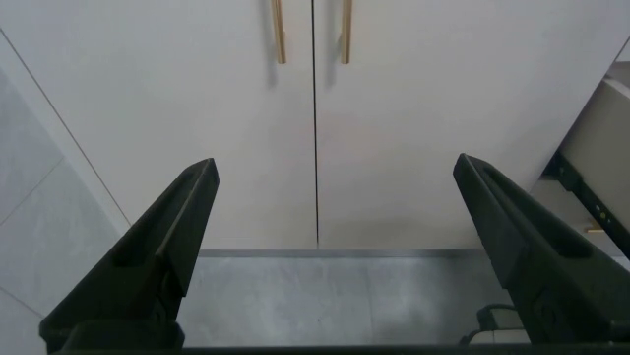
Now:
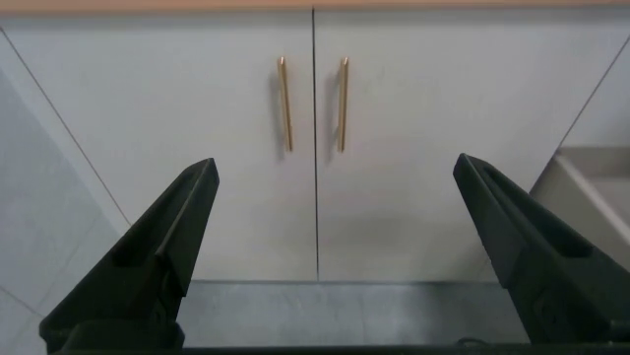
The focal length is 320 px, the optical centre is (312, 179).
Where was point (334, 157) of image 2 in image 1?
[336, 77]
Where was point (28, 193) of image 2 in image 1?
out of view
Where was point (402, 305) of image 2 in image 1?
[412, 279]
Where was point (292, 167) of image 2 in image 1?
[286, 94]
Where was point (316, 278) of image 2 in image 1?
[316, 247]
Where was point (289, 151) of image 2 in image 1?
[282, 67]
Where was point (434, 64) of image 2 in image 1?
out of view
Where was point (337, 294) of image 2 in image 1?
[339, 268]
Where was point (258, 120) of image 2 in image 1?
[243, 26]
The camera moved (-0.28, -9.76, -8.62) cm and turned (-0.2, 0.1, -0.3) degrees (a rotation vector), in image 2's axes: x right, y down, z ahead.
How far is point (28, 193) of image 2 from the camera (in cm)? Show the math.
Match in image 1: out of view, so can't triangulate
Depth ~ 47.8 cm
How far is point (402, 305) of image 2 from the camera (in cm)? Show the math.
Match in image 1: (412, 279)
Lens distortion: small
Without the rotation = (412, 279) rotated by (0.2, -0.1, 0.3) degrees = (411, 278)
Parallax in y = 278 - 305 = -27 px
Pixels from centre = 278 - 179 = 99 px
Depth = (focal length * move down - pixels from centre * move ahead) / parallax = (320 * (-9.76) - 99 * (-8.62)) / (-27) = (-3123.2 - (-853.38)) / (-27) = -2269.82 / (-27) = 84.1 cm
